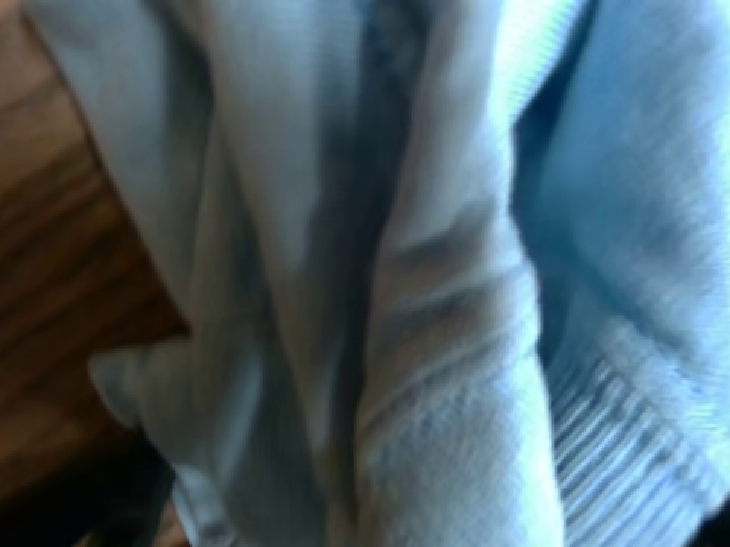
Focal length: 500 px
> Determine whether the surface at (x=38, y=435) is positioned at a distance of less than 70 mm from the camera.
no
> Determine whether the surface at (x=44, y=160) is positioned at a distance of less than 40 mm from the camera.
no
> Determine whether the surface at (x=422, y=330) is positioned at a distance of less than 80 mm from the camera.
yes
> Determine whether the surface at (x=172, y=55) is positioned at a distance of less than 100 mm from the camera.
yes
> Determine whether the surface at (x=20, y=143) is positioned at a distance of less than 39 mm from the camera.
no
> Determine whether the surface at (x=423, y=338) is positioned at a distance of less than 100 mm from the camera.
yes
> How far off is the surface at (x=303, y=222) from whoever took this picture?
72 mm
> Estimate the real-world distance between the surface at (x=172, y=55) and the surface at (x=44, y=160).
26 mm
